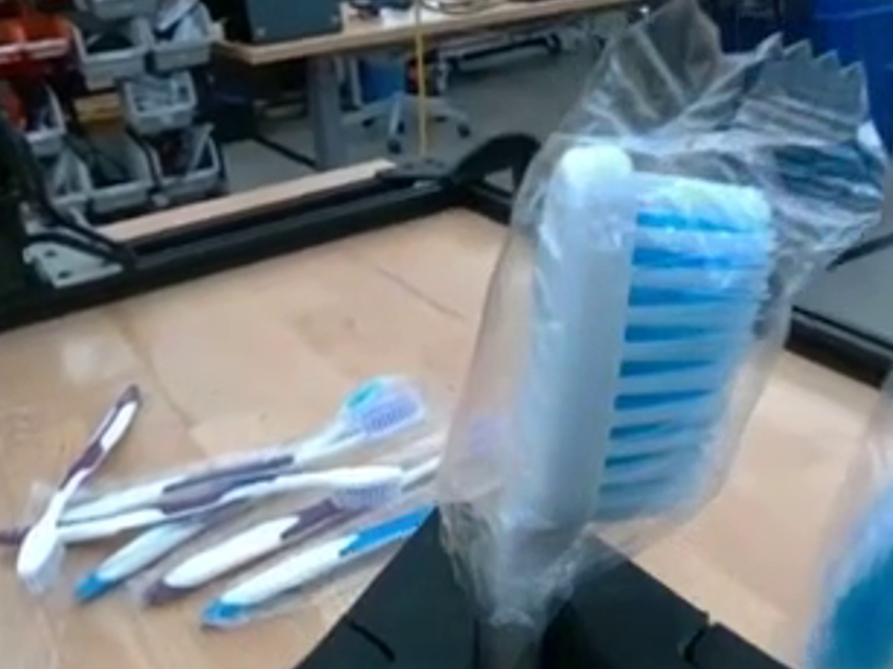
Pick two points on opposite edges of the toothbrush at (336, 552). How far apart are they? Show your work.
Actual size ≈ 10.2 cm
Edge pixels: (204, 624), (416, 510)
Size in pixels = √((416 - 204)² + (624 - 510)²) = 241 px
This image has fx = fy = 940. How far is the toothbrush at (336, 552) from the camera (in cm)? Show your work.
Depth = focal length · actual size / size in pixels = 940 · 10.2 / 241 = 39.8 cm
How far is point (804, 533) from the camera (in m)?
0.378
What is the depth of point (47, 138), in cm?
210.3
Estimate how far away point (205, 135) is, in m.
2.281
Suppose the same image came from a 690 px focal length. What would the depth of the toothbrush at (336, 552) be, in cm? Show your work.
Depth = focal length · actual size / size in pixels = 690 · 10.2 / 241 = 29.2 cm
